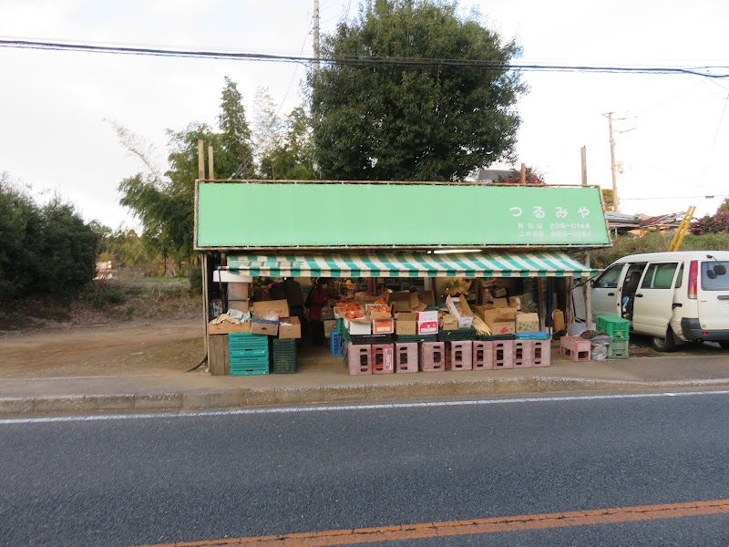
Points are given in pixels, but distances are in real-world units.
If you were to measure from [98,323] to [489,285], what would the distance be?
13.1 metres

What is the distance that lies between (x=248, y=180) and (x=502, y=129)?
815 centimetres

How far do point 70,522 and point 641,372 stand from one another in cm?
763

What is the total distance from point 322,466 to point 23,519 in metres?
2.20

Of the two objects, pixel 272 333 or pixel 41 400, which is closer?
pixel 41 400

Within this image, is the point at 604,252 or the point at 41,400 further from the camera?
the point at 604,252

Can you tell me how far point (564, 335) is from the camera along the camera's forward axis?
989cm

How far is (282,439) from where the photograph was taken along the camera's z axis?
496 cm

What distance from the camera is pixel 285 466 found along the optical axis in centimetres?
427

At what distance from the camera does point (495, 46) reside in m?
13.4

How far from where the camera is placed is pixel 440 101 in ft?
42.6

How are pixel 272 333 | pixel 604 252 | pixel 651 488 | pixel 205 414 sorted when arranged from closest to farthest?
pixel 651 488
pixel 205 414
pixel 272 333
pixel 604 252

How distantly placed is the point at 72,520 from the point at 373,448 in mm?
2503

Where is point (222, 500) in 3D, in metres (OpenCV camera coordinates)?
(-1.07, 1.71, 3.63)

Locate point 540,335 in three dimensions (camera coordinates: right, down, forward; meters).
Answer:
(2.93, 1.04, 8.02)

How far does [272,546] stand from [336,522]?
47 cm

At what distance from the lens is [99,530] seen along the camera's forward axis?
3.22m

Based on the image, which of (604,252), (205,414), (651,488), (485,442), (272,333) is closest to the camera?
(651,488)

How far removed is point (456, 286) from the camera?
9.73m

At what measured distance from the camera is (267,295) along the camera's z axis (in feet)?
30.9

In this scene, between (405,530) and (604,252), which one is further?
(604,252)

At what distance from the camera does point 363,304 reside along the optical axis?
870 centimetres

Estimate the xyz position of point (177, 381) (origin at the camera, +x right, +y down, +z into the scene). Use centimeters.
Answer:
(-279, 161, 719)
